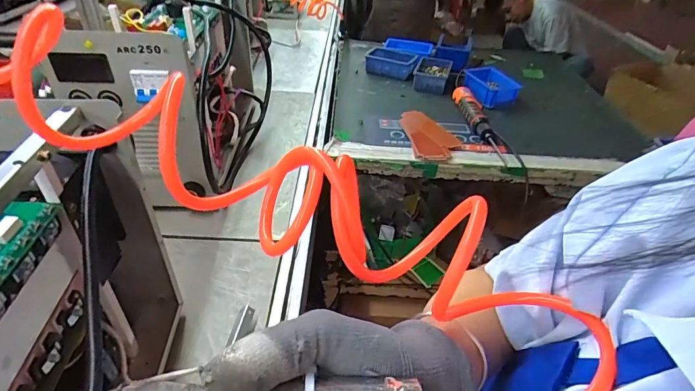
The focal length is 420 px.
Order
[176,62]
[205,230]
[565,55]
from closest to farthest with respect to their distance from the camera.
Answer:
1. [176,62]
2. [205,230]
3. [565,55]

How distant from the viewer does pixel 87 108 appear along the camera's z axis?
0.395 metres

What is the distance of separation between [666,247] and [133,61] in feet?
2.043

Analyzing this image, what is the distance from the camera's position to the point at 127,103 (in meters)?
0.618

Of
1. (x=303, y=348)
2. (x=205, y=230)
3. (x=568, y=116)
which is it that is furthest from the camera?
(x=568, y=116)

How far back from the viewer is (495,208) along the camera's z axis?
107.4 centimetres

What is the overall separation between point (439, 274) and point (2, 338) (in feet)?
3.226

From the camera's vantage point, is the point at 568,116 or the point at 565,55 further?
the point at 565,55

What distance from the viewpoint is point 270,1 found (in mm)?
1802

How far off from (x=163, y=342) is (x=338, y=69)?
938 mm

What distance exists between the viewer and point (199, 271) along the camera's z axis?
0.635m

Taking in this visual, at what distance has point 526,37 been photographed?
101.39 inches

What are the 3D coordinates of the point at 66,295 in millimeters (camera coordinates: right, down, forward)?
(-260, 93, 388)

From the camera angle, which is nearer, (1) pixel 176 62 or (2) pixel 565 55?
(1) pixel 176 62

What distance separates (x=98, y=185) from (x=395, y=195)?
90.9cm

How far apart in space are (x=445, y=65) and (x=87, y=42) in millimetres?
927

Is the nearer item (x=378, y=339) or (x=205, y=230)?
(x=378, y=339)

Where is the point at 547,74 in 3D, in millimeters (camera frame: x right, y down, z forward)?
(604, -364, 1264)

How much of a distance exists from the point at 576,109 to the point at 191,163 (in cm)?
99.8

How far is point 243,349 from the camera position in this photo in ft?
0.559

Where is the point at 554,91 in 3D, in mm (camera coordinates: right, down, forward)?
(583, -292, 1180)

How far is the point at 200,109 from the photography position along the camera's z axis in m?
0.644

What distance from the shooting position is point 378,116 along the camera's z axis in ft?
3.363
